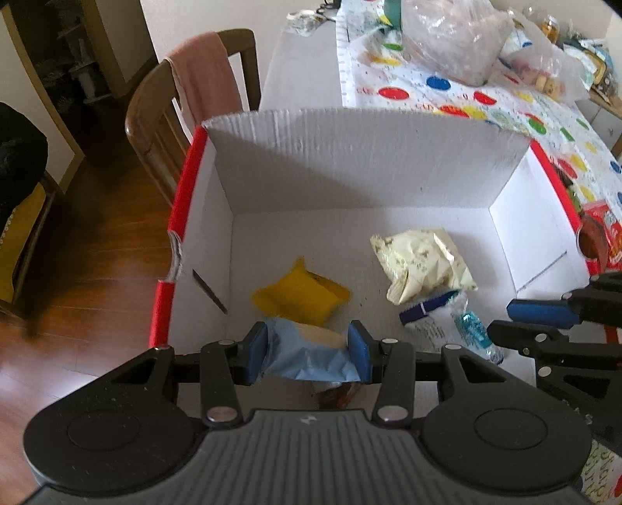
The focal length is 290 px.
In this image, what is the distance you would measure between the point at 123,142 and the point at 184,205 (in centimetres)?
188.5

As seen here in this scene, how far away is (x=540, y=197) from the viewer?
0.602 ft

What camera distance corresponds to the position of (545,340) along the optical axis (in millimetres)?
107

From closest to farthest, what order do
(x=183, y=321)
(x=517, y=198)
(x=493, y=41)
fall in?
(x=183, y=321) → (x=517, y=198) → (x=493, y=41)

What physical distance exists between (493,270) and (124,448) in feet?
0.96

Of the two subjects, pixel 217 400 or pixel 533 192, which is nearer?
pixel 217 400

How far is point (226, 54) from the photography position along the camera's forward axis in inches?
20.10

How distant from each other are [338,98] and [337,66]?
0.12 meters

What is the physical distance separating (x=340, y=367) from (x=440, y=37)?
20.30 inches

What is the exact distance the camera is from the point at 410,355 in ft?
0.29

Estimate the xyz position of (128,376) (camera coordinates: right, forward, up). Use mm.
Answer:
(-54, 70, -35)

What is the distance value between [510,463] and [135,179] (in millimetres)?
1664

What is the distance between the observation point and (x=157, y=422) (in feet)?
0.17

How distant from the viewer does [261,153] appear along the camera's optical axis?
208 millimetres

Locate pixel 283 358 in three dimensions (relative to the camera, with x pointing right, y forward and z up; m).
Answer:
(-0.012, 0.136, -0.048)

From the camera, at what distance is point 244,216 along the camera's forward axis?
0.27 meters

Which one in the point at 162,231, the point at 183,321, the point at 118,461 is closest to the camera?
the point at 118,461

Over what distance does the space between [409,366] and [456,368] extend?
0.051 ft

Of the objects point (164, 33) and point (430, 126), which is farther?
point (164, 33)

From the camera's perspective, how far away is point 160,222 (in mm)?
1176

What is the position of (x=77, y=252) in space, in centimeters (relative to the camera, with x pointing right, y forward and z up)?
(-113.8, 111.0, 3.1)

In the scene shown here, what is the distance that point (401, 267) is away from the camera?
0.21m
